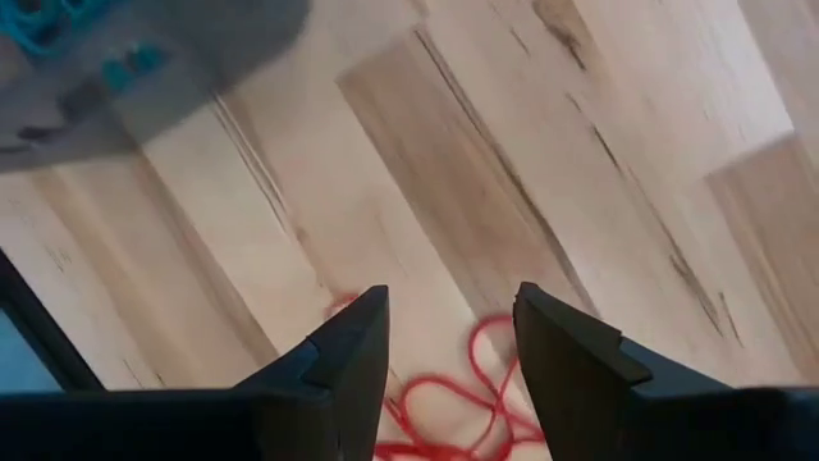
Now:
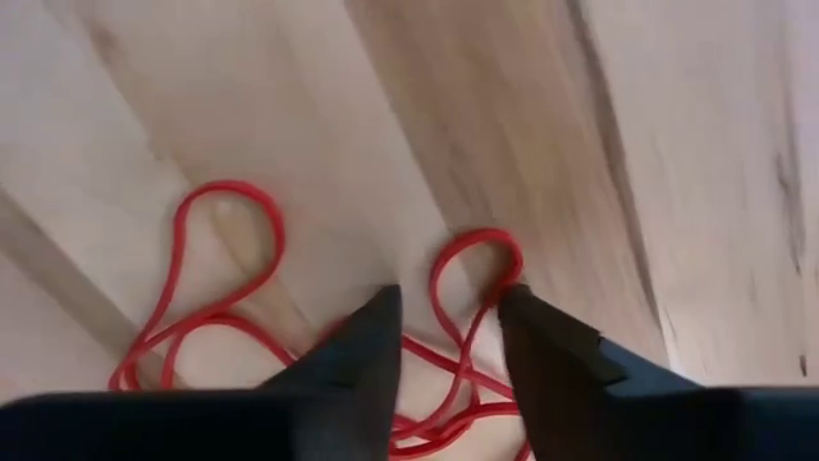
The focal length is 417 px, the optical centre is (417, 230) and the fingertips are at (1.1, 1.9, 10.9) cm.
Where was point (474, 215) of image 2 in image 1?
[490, 308]
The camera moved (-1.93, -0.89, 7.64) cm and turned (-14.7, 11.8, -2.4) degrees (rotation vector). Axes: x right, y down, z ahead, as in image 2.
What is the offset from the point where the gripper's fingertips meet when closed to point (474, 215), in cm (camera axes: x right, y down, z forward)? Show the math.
In image 1: (490, 308)
Lens distortion: small
Without the rotation = (490, 308) rotated by (14.7, -11.8, 2.4) degrees = (402, 201)
Parallax in x = 402 - 474 = -72 px
Pixels from centre = 402 - 417 = -15 px
Depth = (focal length × move right - pixels from centre × move ahead) / parallax = (417 × (-1.93) - (-15) × 7.64) / (-72) = (-804.81 - (-114.6)) / (-72) = -690.21 / (-72) = 9.6 cm
Right of the camera = (x - centre x) × depth / focal length = (474 - 417) × 9.6 / 417 = 1.3 cm
Down from the camera = (y - centre y) × depth / focal length = (215 - 230) × 9.6 / 417 = -0.3 cm
Offset = (right, down, depth) - fingertips = (1.3, -0.3, 9.6) - (1.1, 1.9, 10.9) = (0.2, -2.2, -1.3) cm
Between the fingers? no
